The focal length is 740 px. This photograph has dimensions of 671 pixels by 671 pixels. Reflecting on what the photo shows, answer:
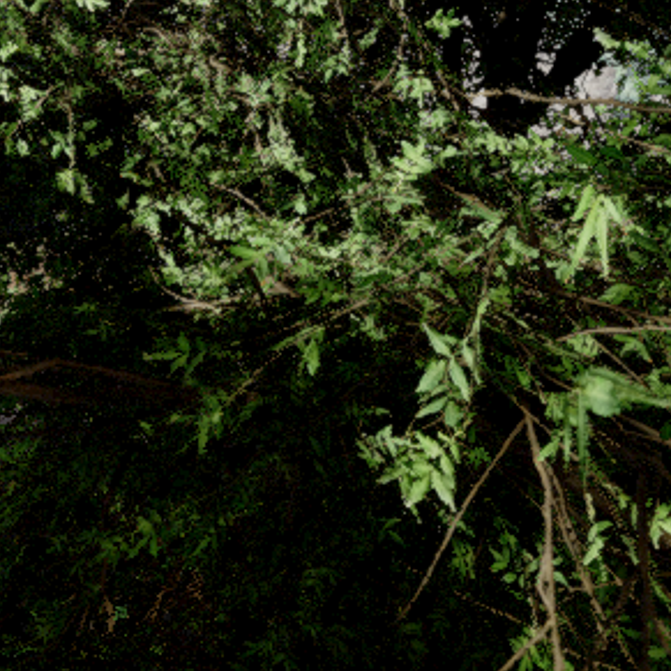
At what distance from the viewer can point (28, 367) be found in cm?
113

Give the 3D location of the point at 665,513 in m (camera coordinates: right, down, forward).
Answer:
(0.39, 0.21, 1.03)

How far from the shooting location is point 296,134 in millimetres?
3862

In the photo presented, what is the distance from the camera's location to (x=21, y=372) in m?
1.11

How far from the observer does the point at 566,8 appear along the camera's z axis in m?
5.56

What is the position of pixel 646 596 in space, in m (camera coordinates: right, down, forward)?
(0.31, 0.26, 0.87)

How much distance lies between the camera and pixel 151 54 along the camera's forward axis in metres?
3.27

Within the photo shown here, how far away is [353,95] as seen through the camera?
3466 mm

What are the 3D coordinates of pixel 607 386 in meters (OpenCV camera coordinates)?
(0.24, 0.04, 0.75)

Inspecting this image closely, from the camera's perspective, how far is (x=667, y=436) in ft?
4.05

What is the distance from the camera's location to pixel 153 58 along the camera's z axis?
3336 millimetres

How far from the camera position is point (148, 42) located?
11.6 ft
